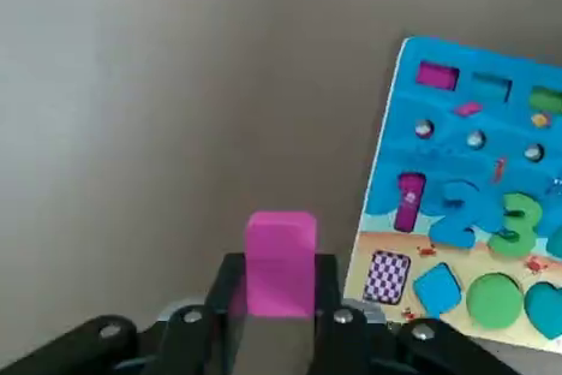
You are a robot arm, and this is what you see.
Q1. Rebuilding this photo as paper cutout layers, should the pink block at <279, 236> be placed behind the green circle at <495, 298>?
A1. no

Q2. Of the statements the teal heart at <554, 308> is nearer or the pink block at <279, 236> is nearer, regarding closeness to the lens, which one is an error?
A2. the teal heart is nearer

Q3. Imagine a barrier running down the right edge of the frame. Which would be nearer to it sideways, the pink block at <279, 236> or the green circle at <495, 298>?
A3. the green circle

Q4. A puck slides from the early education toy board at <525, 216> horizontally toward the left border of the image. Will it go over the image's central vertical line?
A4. yes

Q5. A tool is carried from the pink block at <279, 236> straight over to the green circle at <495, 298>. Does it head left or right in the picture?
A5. right

